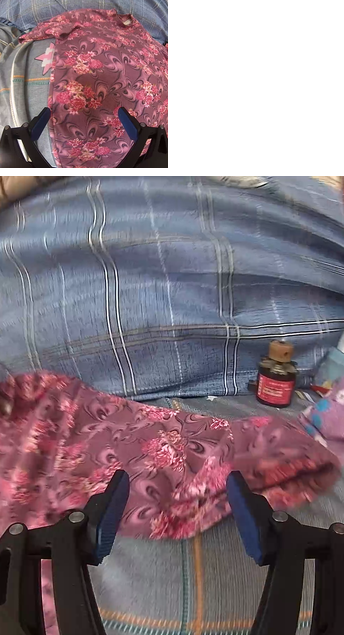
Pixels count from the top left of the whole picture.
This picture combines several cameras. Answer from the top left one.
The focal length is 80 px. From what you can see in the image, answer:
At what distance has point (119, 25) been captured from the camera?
241 millimetres

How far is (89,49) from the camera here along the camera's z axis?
0.161 metres

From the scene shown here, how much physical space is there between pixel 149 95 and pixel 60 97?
180 millimetres

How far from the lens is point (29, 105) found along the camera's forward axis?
0.129 metres

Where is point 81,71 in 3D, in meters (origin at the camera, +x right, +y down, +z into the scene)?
(-0.005, -0.022, 0.140)

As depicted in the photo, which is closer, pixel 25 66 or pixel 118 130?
pixel 118 130

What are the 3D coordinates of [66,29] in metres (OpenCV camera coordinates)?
(-0.044, -0.141, 0.168)

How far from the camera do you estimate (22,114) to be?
110 mm

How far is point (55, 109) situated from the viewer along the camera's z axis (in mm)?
118

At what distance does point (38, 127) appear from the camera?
65mm

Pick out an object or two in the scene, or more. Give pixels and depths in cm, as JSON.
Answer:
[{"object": "grey bedspread", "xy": [23, 90], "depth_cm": 13.3}]

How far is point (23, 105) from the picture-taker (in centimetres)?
12.1

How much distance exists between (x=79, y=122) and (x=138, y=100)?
11.5 cm

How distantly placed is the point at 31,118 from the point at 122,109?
0.160 m

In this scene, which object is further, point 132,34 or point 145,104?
point 132,34

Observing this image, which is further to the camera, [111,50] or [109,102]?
[111,50]

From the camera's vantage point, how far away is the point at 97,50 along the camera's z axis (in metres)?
0.160

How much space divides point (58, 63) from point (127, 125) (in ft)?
0.494
